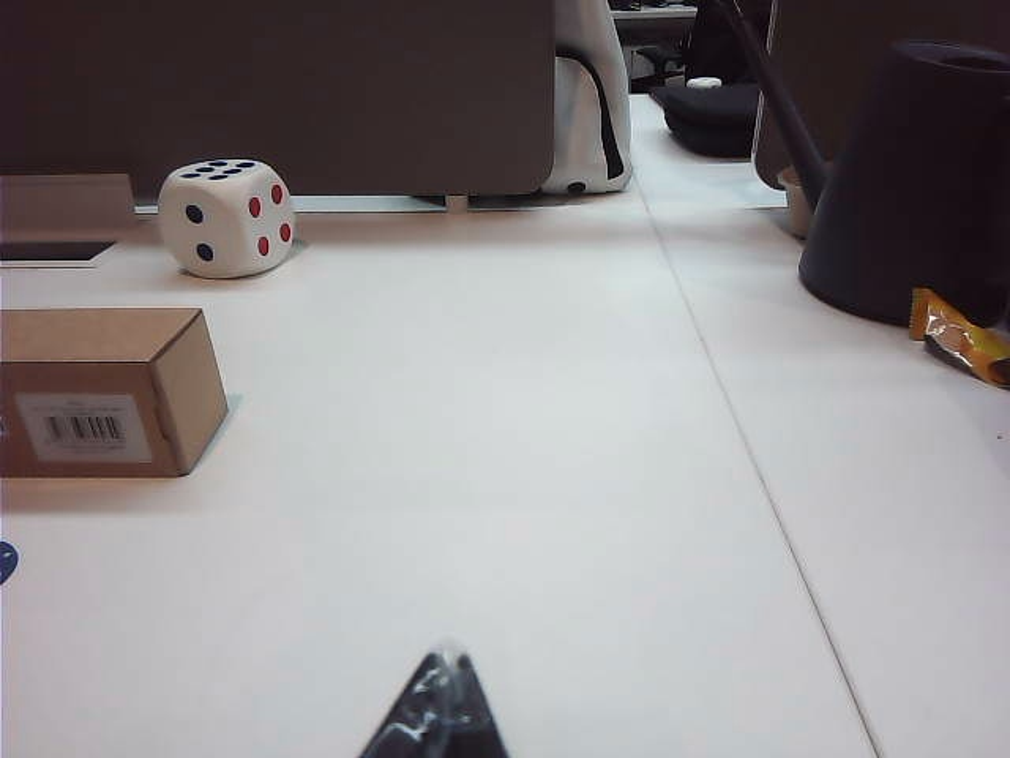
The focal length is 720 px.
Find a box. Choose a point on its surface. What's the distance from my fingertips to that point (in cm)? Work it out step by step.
Where the fingertips would meet: at (447, 656), depth: about 9.6 cm
Box: at (111, 390), depth: about 34.6 cm
Ahead = object depth - fingertip depth = 34.6 - 9.6 = 25.0 cm
Right of the fingertips: about -18.4 cm
Down from the fingertips: about -3.0 cm
Total distance = sqrt(ahead^2 + right^2 + down^2) = sqrt(25.0^2 + (-18.4)^2 + (-3.0)^2) = 31.2 cm
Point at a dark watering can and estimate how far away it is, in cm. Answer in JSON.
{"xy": [909, 206], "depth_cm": 47.7}
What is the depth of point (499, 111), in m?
0.692
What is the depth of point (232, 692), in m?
0.259
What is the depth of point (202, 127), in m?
0.708
